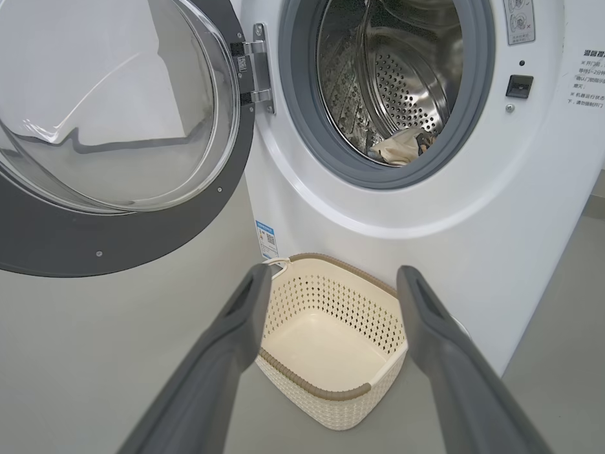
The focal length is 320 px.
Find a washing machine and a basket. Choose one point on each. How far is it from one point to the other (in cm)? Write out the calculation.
Washing machine: at (409, 110), depth ≈ 71.1 cm
Basket: at (334, 344), depth ≈ 58.9 cm
Difference in the image plane ≈ 50.8 cm
Depth difference = 71.1 − 58.9 = 12.2 cm
Total distance = √(difference in the image plane² + depth difference²) = √(50.8² + 12.2²) = 52.2 cm
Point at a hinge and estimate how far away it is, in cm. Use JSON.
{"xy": [245, 50], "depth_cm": 48.5}
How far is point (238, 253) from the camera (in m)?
0.843
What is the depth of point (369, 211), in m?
0.511
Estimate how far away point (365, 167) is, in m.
0.506
